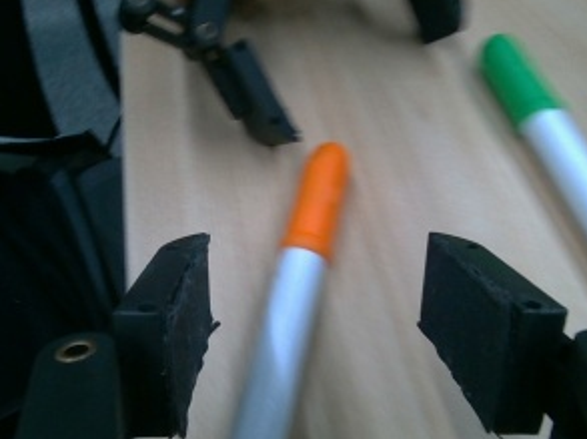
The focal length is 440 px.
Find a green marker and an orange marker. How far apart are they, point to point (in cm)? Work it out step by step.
Green marker: pixel (577, 175), depth ≈ 14.5 cm
Orange marker: pixel (317, 199), depth ≈ 14.3 cm
Difference in the image plane ≈ 8.8 cm
Depth difference = 14.5 − 14.3 = 0.2 cm
Distance = √(difference in the image plane² + depth difference²) = √(8.8² + 0.2²) = 8.8 cm
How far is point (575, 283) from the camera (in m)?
0.141
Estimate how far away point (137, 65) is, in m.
0.203
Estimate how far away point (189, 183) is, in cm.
16.8
